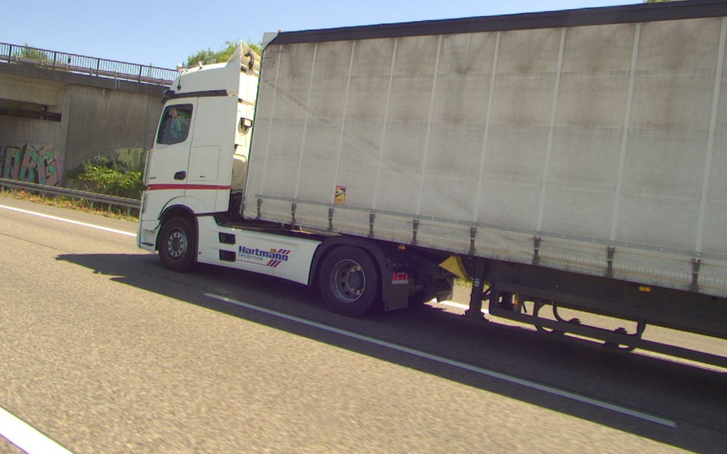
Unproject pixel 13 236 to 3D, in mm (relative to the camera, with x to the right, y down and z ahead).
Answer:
(-7634, 203, 11322)

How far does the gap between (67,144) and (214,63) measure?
2406 cm

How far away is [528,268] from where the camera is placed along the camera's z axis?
656 centimetres

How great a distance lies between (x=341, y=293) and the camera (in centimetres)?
749

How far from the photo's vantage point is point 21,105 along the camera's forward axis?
105 ft

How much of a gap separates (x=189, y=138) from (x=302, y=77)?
2681mm

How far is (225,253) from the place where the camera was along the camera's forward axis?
856 centimetres

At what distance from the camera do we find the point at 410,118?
6.92 meters

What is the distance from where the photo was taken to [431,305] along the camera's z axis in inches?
265

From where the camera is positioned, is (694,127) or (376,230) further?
(376,230)

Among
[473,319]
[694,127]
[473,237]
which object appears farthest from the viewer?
[473,319]

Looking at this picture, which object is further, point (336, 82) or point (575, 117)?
point (336, 82)

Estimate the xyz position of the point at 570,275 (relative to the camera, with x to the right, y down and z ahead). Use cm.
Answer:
(254, 58, 629)

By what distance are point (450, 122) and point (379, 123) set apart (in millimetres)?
1056

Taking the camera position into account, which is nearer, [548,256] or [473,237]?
[548,256]

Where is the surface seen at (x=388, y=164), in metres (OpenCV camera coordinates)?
(0.34, -0.83, 7.07)

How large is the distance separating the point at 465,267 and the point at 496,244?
111cm

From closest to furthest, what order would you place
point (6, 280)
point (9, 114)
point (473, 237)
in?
point (473, 237), point (6, 280), point (9, 114)

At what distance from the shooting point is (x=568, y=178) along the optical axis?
19.2 ft

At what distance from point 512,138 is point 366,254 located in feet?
8.23

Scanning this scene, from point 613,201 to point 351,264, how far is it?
3465mm

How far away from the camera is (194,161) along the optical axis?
30.1 feet

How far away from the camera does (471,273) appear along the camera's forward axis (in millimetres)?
7200
